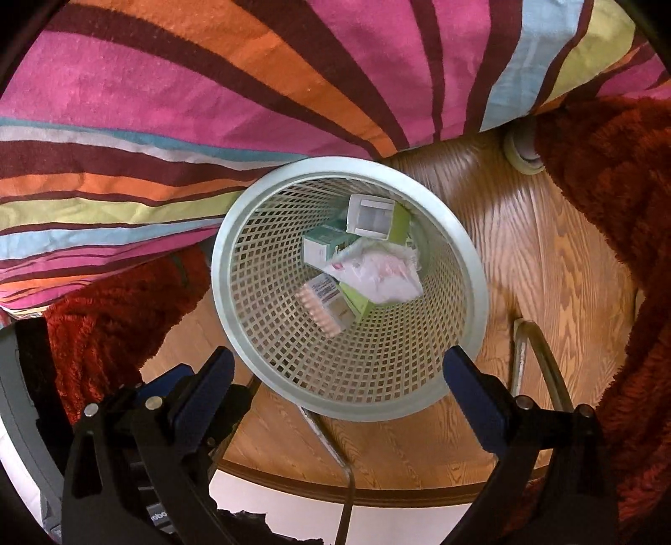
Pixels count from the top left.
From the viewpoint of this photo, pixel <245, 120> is 8.9 centimetres away.
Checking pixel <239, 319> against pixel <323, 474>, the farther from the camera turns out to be pixel <323, 474>.
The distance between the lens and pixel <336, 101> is 9.7 centimetres.
